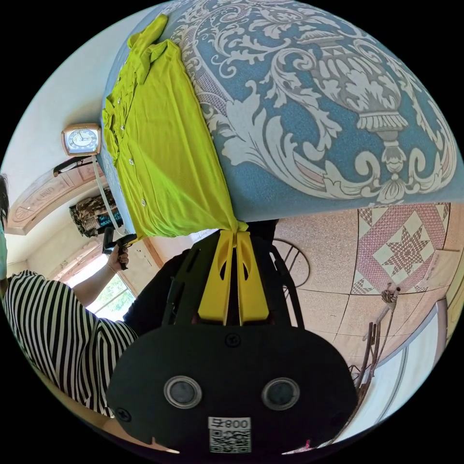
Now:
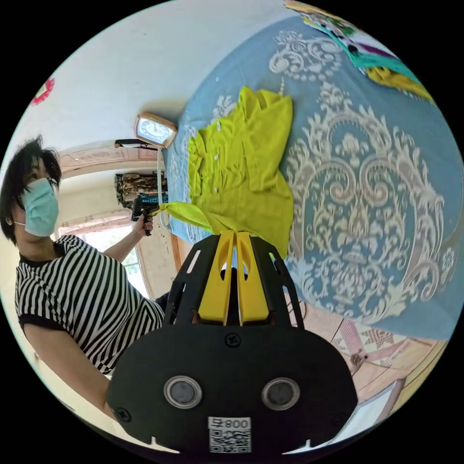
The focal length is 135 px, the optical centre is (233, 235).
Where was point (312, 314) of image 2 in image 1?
[318, 264]
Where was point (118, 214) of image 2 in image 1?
[87, 248]
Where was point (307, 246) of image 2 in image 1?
[225, 77]
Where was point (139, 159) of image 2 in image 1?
[84, 181]
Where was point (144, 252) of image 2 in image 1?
[128, 275]
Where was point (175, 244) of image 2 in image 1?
[153, 252]
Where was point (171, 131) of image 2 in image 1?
[96, 131]
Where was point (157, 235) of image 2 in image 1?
[134, 252]
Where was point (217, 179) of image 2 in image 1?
[123, 131]
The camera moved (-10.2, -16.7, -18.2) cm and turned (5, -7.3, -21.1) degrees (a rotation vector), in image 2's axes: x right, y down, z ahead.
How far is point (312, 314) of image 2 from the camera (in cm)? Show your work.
Same point in image 1: (318, 264)
Lens distortion: too large to triangulate
Depth by eye ≈ 79.0 cm
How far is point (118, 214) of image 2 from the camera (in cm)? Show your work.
Same point in image 1: (87, 248)
Lens distortion: too large to triangulate
Depth by eye ≈ 238.2 cm
